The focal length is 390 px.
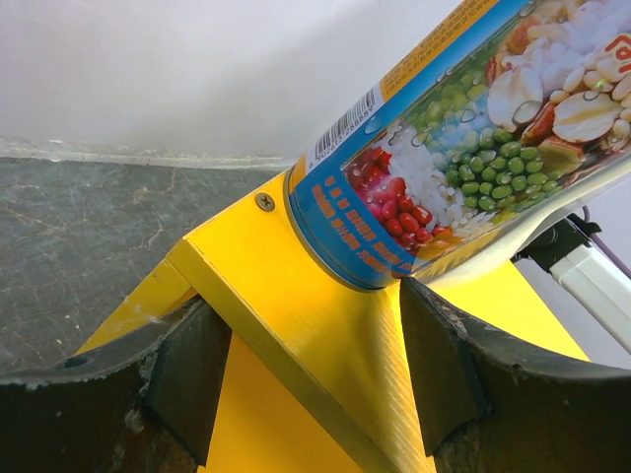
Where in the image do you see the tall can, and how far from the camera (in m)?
[434, 158], 0.108 m

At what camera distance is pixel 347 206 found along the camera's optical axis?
123 millimetres

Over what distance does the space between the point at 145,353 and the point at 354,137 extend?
3.24 inches

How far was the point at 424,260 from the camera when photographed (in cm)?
12.7

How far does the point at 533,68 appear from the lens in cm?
9.2

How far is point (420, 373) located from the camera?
11.7 cm

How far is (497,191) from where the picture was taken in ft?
0.345

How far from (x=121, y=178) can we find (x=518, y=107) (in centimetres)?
53.2

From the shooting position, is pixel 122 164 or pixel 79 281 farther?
pixel 122 164

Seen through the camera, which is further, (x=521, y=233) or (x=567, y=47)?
(x=521, y=233)

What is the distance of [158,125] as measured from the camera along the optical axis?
510 mm

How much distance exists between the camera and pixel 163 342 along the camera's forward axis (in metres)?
0.085

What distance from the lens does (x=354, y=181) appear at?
0.394ft

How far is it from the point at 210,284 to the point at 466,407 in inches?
2.71

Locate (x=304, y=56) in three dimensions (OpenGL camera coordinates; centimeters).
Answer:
(-2.4, 24.7, -52.9)

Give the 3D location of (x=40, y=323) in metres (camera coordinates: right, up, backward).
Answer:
(-0.274, -0.086, -0.370)

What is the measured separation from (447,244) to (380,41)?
0.556 meters

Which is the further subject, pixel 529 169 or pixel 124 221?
pixel 124 221
